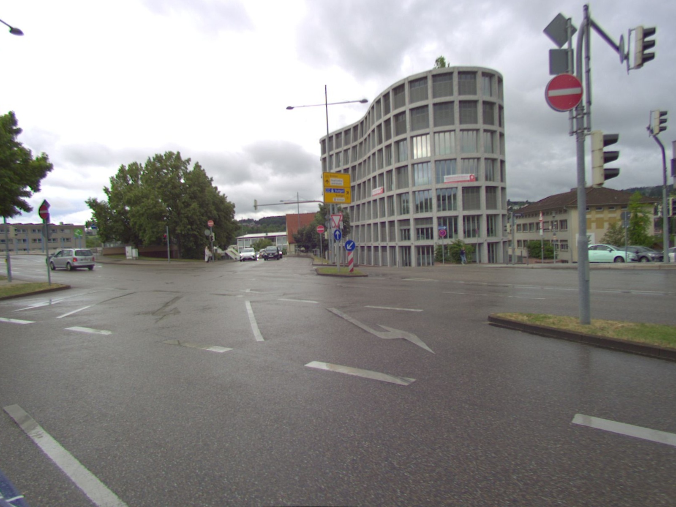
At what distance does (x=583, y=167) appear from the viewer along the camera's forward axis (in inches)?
282

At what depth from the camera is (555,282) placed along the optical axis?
16057mm

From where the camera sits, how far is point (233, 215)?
56.8 m

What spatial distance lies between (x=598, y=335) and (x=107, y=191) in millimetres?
54392

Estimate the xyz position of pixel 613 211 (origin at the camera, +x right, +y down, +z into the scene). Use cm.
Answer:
(4483, -666, 7149)

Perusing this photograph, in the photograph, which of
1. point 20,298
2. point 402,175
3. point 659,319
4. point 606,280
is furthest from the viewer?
point 402,175

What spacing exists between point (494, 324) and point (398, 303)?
12.0ft

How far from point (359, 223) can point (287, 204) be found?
1497 inches

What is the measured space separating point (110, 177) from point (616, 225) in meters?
76.3

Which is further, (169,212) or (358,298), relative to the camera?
(169,212)

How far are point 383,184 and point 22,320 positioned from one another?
56.6 m

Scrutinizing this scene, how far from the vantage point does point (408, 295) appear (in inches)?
518

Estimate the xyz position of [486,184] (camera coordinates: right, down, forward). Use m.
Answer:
(19.33, -8.71, 56.19)

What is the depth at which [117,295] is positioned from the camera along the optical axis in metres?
14.4

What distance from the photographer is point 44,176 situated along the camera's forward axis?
1703 centimetres

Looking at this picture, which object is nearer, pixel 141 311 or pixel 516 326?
pixel 516 326

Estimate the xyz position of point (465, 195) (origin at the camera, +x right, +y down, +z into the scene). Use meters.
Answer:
(16.55, -7.31, 55.95)

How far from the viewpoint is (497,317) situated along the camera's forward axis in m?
8.09

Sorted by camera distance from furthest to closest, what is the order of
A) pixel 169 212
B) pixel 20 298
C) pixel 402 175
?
pixel 402 175 > pixel 169 212 > pixel 20 298

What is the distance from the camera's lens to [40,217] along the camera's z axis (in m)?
16.8

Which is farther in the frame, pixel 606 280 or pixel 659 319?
pixel 606 280

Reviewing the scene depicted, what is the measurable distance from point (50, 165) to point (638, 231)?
6540cm

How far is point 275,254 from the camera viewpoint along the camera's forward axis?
46.5 m
